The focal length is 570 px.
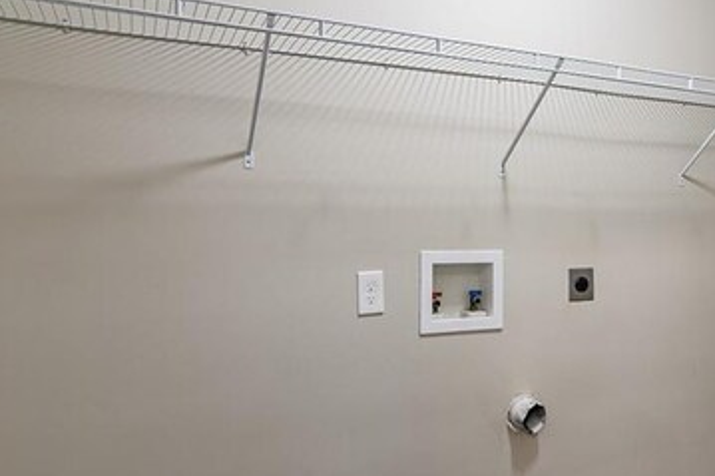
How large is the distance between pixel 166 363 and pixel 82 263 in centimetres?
30

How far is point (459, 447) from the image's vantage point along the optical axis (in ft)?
5.74

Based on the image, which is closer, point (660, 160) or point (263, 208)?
point (263, 208)

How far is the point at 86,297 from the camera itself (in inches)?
58.2

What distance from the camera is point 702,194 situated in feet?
6.59

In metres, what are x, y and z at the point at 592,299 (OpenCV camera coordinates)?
(0.82, 0.21, 1.88)

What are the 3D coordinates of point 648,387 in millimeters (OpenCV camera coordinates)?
(1062, 548, 1951)

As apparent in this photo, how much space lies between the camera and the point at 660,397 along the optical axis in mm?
1967

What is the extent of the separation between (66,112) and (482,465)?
1484mm

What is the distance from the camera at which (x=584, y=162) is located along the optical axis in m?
1.85

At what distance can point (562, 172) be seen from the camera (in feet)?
6.00

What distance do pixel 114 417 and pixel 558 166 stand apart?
4.71ft

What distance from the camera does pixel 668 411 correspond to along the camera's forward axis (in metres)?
1.98

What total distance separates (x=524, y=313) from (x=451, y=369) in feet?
1.00

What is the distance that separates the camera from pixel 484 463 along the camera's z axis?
1.78 m

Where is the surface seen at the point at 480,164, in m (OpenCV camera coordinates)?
(0.39, -0.23, 1.74)

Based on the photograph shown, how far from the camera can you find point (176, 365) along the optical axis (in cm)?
153

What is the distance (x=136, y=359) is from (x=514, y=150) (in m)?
1.20

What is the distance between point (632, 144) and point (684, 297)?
62 centimetres

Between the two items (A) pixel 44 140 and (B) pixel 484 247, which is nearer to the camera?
(A) pixel 44 140
